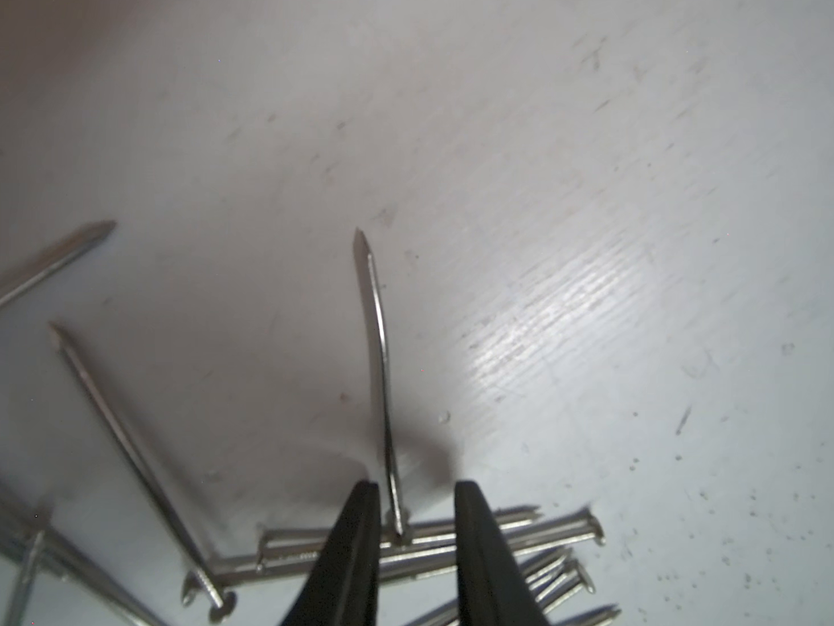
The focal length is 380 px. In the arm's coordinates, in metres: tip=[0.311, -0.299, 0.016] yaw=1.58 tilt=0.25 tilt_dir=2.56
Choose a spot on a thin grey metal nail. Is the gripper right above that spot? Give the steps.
Thin grey metal nail: pixel (221, 597)
Going straight down, the gripper lands at: (421, 485)
Offset right in the picture ≈ -0.052 m
Offset up in the picture ≈ -0.025 m
Picture right, in the arm's axes = (cos(yaw), sin(yaw)) = (cos(1.58), sin(1.58)) = (-0.009, 1.000)
Picture up, in the arm's axes = (-sin(yaw), cos(yaw)) = (-1.000, -0.009)
Move = offset right × picture right + offset up × picture up = -0.052 × (-0.009, 1.000) + (-0.025) × (-1.000, -0.009) = (0.025, -0.052) m
Goal = tip + move = (0.311, -0.299) + (0.025, -0.052) = (0.336, -0.351) m
Length of the move = √(0.025² + (-0.052)²) = 0.058 m
Lined up (within 0.02 m)? 0.058 ≥ 0.02, so no
